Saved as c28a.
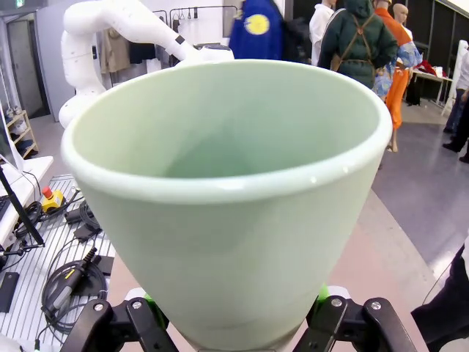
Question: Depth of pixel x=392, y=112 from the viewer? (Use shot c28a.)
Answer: 7.8 feet

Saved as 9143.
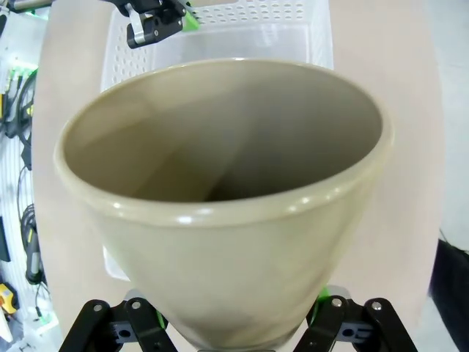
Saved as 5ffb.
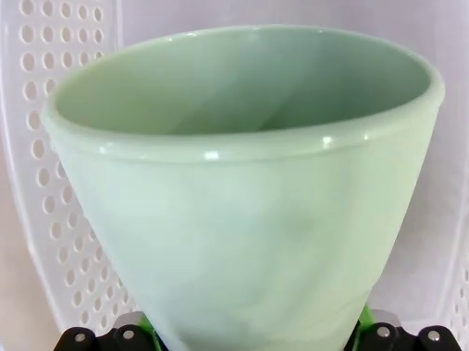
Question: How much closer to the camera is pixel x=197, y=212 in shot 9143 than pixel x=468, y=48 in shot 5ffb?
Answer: 0.3 feet

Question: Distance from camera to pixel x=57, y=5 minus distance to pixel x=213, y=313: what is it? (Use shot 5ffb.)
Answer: 0.2 feet

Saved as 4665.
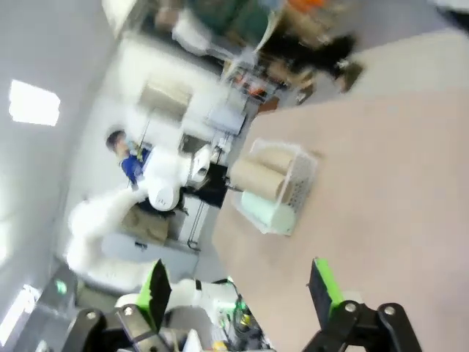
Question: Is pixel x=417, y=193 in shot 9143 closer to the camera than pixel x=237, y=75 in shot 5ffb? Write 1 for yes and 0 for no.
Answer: 0

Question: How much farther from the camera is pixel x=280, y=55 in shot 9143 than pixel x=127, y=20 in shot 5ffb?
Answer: 0.3 feet

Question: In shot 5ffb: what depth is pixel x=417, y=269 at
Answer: 0.6 feet

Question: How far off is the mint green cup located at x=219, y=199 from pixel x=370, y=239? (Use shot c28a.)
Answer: 6.2 feet

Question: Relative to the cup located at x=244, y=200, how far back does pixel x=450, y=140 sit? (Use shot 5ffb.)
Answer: 0.3 feet

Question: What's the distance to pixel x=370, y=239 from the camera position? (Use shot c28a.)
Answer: 5.4 feet

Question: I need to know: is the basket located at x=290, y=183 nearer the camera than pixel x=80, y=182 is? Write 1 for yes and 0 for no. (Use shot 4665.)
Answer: 1

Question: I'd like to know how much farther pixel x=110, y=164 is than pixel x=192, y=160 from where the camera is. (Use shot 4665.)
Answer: 9.8 feet

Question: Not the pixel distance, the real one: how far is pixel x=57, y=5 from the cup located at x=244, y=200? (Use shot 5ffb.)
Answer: 0.5 feet

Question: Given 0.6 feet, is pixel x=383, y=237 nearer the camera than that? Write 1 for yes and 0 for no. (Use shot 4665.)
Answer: 0

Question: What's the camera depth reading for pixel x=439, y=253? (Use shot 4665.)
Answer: 0.9 feet

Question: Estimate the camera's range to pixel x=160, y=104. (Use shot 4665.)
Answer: 12.6 feet

